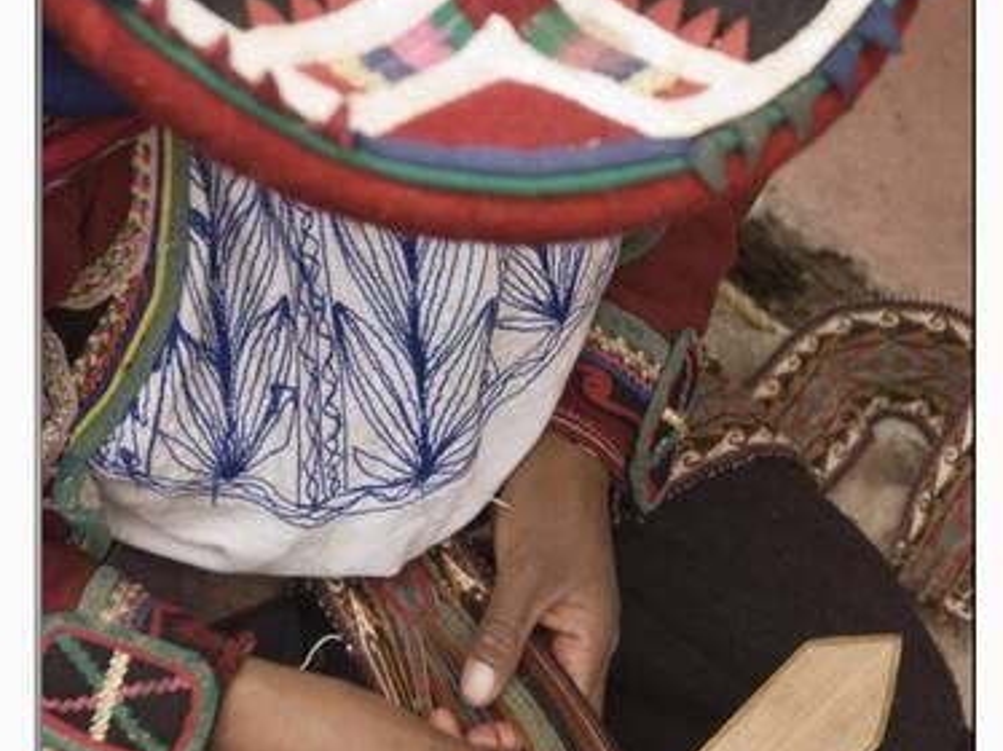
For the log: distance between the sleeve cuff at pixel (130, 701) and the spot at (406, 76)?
About 0.37 m.
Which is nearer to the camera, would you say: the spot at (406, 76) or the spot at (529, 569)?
The spot at (406, 76).
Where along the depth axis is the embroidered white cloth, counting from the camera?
About 1.54 m.
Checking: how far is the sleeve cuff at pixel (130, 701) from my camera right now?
About 1.52 m.
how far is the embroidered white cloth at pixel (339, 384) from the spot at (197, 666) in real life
About 0.14 m.
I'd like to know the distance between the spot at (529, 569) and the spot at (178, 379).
About 0.25 m.
